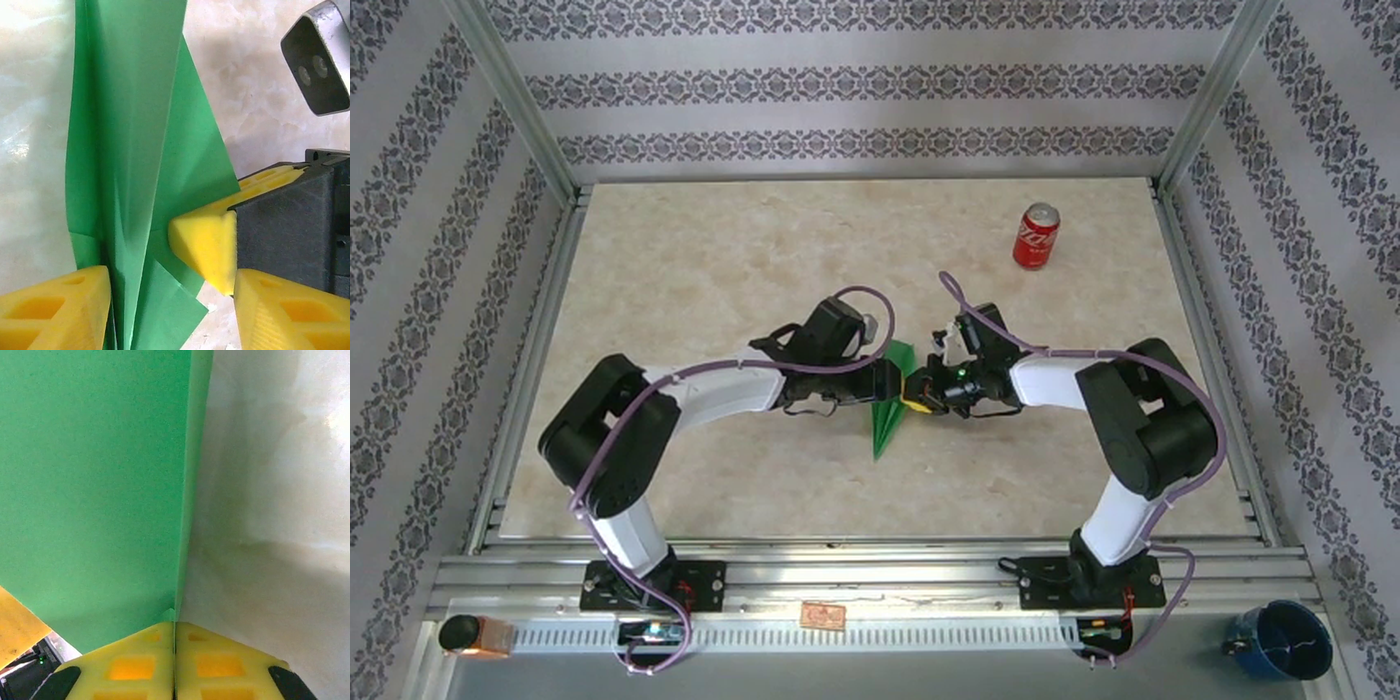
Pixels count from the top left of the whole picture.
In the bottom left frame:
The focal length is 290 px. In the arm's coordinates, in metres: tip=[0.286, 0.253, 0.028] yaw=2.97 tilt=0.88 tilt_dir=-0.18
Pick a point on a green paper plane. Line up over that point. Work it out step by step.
Green paper plane: at (71, 481)
Where the gripper would land: (213, 612)
Gap right in the image ≈ -0.025 m
Gap up in the image ≈ 0.049 m
Image right, in the arm's axes = (cos(yaw), sin(yaw)) = (cos(2.97), sin(2.97)) = (-0.985, 0.171)
Image up, in the arm's axes = (-sin(yaw), cos(yaw)) = (-0.171, -0.985)
Move = gap right × image right + gap up × image up = -0.025 × (-0.985, 0.171) + 0.049 × (-0.171, -0.985) = (0.016, -0.053) m
New position = tip + move = (0.286, 0.253) + (0.016, -0.053) = (0.302, 0.200) m
Length of the move = √(0.016² + (-0.053)²) = 0.055 m
Lined up before the move (within 0.02 m)? 0.055 ≥ 0.02, so no
